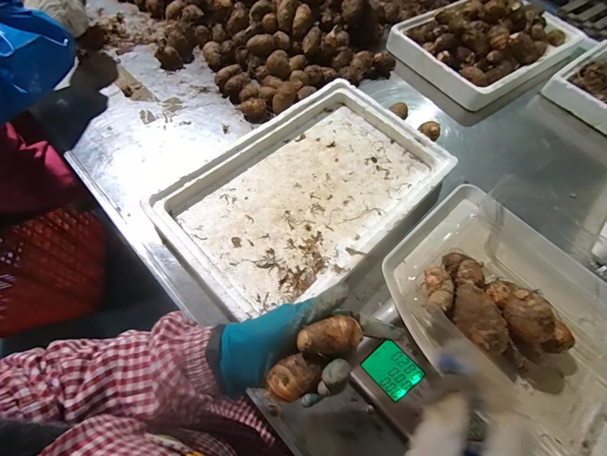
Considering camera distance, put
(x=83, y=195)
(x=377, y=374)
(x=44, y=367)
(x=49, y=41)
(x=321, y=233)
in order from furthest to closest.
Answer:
1. (x=83, y=195)
2. (x=49, y=41)
3. (x=321, y=233)
4. (x=377, y=374)
5. (x=44, y=367)

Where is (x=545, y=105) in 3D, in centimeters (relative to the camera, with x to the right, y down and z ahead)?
(60.5, -30.7, 74.2)

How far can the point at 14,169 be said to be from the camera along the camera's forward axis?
0.588 metres

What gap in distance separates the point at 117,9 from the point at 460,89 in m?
0.890

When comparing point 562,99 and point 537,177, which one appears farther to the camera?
point 562,99

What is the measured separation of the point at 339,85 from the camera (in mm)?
613

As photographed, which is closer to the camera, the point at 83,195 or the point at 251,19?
the point at 251,19

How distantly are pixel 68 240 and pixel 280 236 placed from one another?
0.981 meters

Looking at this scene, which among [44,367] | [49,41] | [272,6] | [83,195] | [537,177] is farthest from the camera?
[83,195]

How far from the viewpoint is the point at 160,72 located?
66.8cm

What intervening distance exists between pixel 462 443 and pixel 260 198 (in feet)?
1.327

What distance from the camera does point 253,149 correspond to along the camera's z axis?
0.533 meters

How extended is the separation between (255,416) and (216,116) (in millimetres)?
552

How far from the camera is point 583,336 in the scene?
33.4 centimetres

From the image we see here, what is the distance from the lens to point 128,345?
293 millimetres

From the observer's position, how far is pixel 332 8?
2.426ft

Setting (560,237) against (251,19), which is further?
(251,19)

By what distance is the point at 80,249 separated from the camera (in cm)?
109.6

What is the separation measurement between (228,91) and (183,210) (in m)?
0.298

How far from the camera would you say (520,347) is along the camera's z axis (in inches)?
11.69

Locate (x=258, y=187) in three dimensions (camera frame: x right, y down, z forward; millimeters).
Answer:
(-78, -69, 511)

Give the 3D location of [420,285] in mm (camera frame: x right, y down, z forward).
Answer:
(136, 66, 346)

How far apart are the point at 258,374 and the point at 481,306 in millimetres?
221
